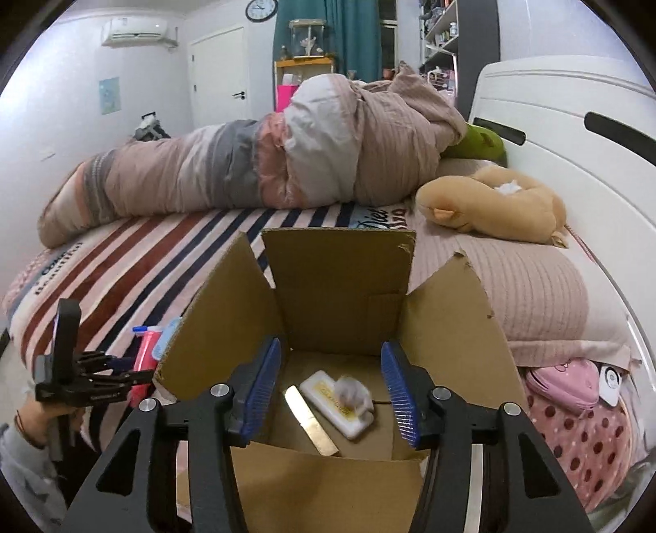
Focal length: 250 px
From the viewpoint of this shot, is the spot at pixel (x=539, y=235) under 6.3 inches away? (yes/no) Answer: No
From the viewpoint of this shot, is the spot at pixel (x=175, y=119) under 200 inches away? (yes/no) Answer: Yes
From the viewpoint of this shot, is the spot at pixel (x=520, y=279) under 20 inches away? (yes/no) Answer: Yes
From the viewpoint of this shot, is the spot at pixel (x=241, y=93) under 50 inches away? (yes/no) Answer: No
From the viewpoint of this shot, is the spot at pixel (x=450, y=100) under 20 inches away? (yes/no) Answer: No
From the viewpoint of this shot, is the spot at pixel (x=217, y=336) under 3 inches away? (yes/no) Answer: No
